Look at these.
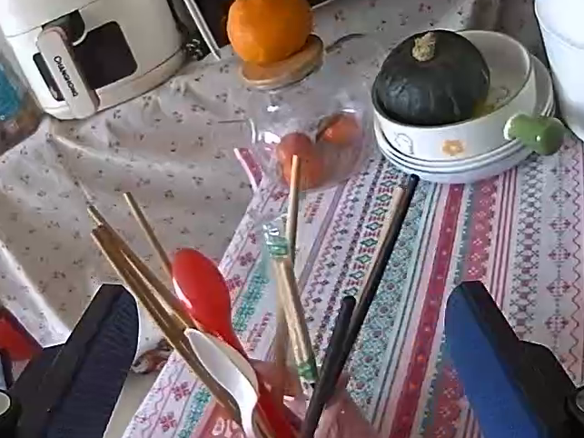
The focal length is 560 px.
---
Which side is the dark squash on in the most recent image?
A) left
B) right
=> B
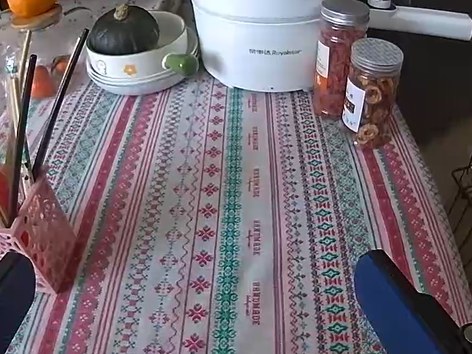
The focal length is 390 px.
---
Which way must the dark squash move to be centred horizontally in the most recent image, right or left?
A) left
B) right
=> B
